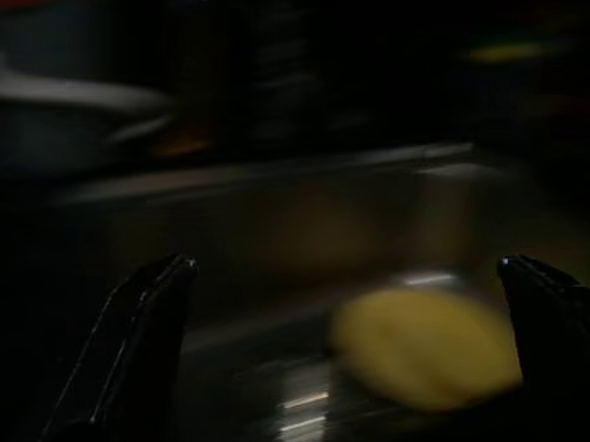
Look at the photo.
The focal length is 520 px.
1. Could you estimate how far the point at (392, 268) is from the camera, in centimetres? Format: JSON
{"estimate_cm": 69.5}
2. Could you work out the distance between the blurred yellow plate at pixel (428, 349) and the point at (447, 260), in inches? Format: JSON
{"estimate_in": 6.8}
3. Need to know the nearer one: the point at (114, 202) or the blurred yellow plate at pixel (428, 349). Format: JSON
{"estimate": "point at (114, 202)"}
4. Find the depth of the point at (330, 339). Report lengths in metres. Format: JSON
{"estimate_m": 0.592}
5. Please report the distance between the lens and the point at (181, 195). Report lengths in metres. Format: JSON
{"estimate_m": 0.503}
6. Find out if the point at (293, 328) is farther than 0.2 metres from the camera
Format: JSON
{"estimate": true}
